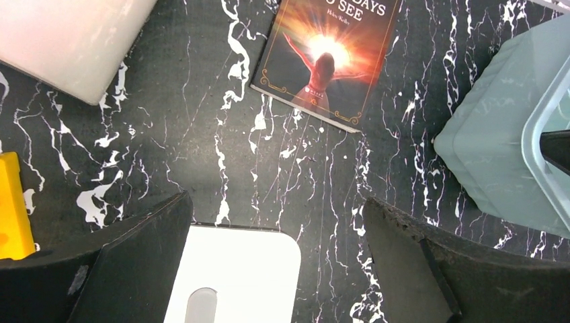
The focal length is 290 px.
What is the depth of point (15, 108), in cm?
25.2
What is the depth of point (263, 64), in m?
0.324
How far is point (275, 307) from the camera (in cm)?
33.8
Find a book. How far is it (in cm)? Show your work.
Position in the image: (319, 65)
Edge pixels: (271, 30), (380, 68)
Size in pixels = sqrt((380 - 271)^2 + (68 - 30)^2) = 115 px
Real size ≈ 14.3 cm
Depth = focal length * real size / size in pixels = 290 * 14.3 / 115 = 36.1 cm
